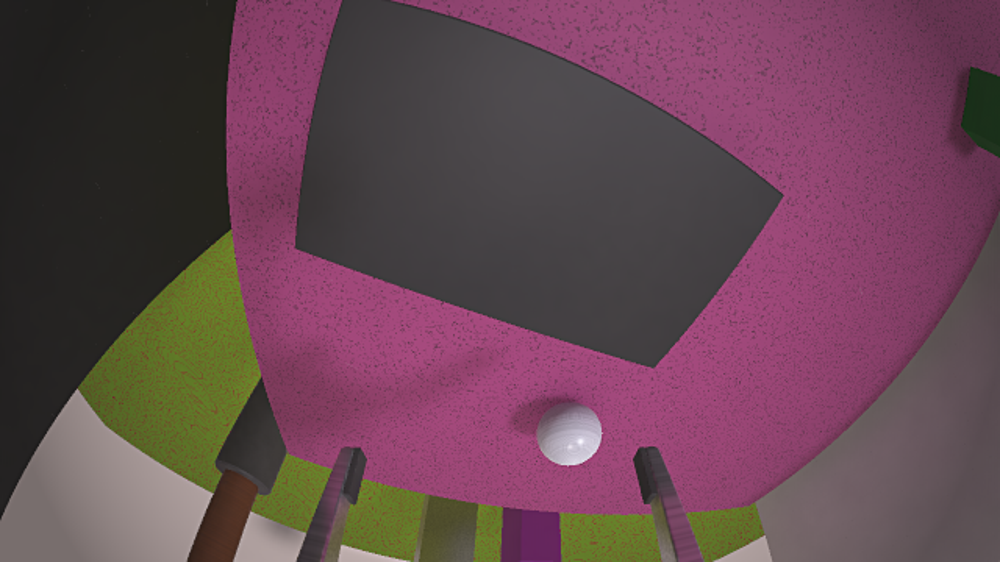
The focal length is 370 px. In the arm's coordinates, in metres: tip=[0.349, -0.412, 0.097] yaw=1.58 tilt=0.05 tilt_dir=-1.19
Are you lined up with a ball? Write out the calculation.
Ball: at (569, 433)
Going straight down, the gripper lands at: (507, 298)
Offset right in the picture ≈ 0.038 m
Offset up in the picture ≈ -0.076 m
Picture right, in the arm's axes = (cos(yaw), sin(yaw)) = (cos(1.58), sin(1.58)) = (-0.009, 1.000)
Picture up, in the arm's axes = (-sin(yaw), cos(yaw)) = (-1.000, -0.009)
Move = offset right × picture right + offset up × picture up = 0.038 × (-0.009, 1.000) + (-0.076) × (-1.000, -0.009) = (0.076, 0.039) m
New position = tip + move = (0.349, -0.412) + (0.076, 0.039) = (0.425, -0.373) m
Distance to move = √(0.076² + 0.039²) = 0.085 m
Lined up (within 0.02 m)? 0.085 ≥ 0.02, so no
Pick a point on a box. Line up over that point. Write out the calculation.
Box: at (517, 184)
Going straight down, the gripper lands at: (507, 298)
Offset right in the picture ≈ 0.004 m
Offset up in the picture ≈ 0.069 m
Picture right, in the arm's axes = (cos(yaw), sin(yaw)) = (cos(1.58), sin(1.58)) = (-0.009, 1.000)
Picture up, in the arm's axes = (-sin(yaw), cos(yaw)) = (-1.000, -0.009)
Move = offset right × picture right + offset up × picture up = 0.004 × (-0.009, 1.000) + 0.069 × (-1.000, -0.009) = (-0.069, 0.003) m
New position = tip + move = (0.349, -0.412) + (-0.069, 0.003) = (0.280, -0.409) m
Distance to move = √((-0.069)² + 0.003²) = 0.069 m
Lined up to begin with (within 0.02 m)? 0.069 ≥ 0.02, so no
